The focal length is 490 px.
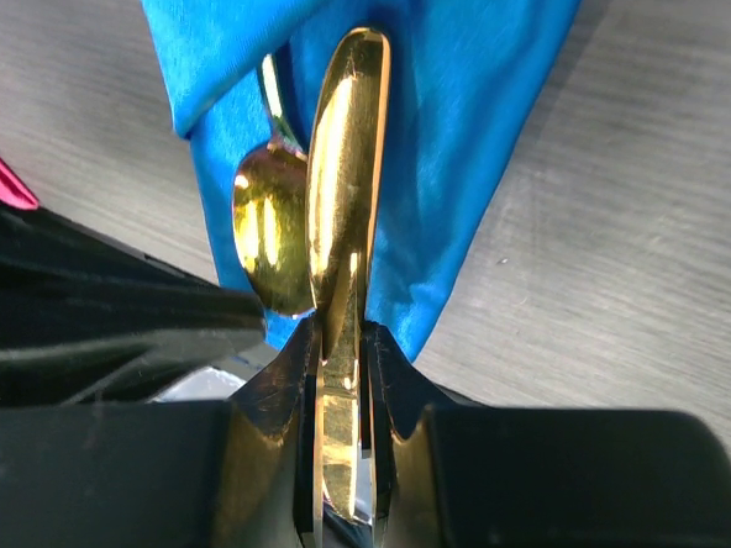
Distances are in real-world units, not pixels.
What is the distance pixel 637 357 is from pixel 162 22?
0.162m

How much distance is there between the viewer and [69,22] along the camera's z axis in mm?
151

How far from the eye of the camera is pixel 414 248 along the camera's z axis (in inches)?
5.43

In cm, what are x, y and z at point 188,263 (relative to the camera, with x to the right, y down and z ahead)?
(-9.8, -0.6, 26.5)

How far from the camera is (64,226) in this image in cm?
31.7

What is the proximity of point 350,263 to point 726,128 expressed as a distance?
0.268 ft

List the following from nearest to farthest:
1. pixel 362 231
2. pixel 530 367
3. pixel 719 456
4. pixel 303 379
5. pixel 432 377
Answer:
pixel 719 456 → pixel 303 379 → pixel 362 231 → pixel 530 367 → pixel 432 377

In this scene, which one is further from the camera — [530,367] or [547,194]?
[530,367]

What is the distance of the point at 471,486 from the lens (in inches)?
1.21

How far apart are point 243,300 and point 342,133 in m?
0.088

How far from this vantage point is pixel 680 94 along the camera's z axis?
8.8 cm

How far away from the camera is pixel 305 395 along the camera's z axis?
0.087 m

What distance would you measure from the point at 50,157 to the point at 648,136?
26.1 centimetres

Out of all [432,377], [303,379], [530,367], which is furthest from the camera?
[432,377]

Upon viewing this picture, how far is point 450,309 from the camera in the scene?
0.180 m

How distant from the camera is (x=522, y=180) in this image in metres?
0.120

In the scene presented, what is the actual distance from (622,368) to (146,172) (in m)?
0.200

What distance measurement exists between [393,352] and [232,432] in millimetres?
75

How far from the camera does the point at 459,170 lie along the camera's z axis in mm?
111

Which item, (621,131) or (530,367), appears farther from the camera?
(530,367)

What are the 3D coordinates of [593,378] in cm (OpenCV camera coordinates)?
(8.1, 3.7, 17.3)

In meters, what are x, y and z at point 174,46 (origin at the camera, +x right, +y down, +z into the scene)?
(-0.044, -0.052, 0.110)

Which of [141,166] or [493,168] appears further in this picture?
[141,166]
